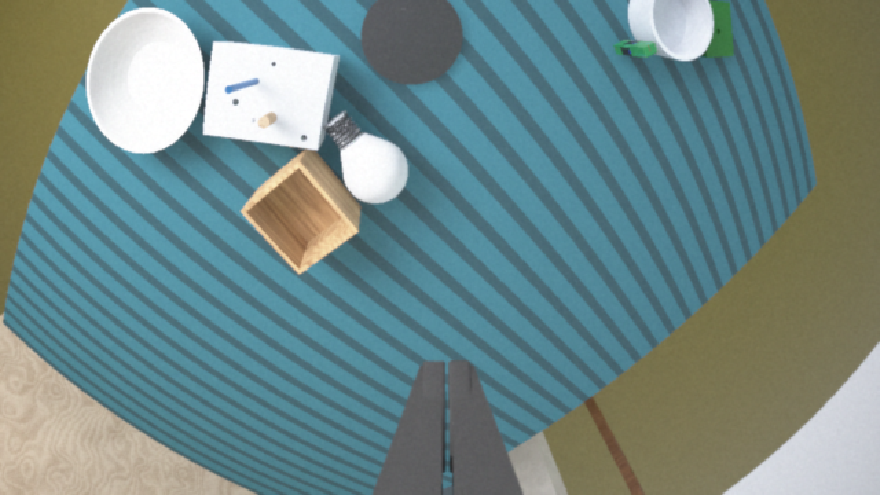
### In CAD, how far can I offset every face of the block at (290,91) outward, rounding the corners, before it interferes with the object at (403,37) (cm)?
2.1 cm

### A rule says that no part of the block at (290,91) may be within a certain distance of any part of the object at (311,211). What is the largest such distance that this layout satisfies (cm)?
0.8 cm

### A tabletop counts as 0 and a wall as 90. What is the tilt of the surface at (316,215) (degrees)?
0°

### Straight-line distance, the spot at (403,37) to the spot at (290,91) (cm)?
11.0 cm

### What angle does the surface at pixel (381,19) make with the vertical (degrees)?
90°

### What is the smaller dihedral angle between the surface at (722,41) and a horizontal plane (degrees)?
0°

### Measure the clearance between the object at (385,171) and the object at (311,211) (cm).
1.0 cm

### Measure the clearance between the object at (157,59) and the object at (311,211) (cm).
8.8 cm

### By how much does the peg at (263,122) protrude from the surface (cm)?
2.4 cm

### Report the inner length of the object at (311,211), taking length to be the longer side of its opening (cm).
7.1 cm

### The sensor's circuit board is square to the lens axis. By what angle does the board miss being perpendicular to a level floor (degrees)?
62°

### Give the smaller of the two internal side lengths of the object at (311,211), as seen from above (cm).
6.3 cm

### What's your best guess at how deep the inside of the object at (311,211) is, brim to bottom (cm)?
5.5 cm

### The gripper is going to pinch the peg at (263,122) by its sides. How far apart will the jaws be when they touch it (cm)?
1.0 cm

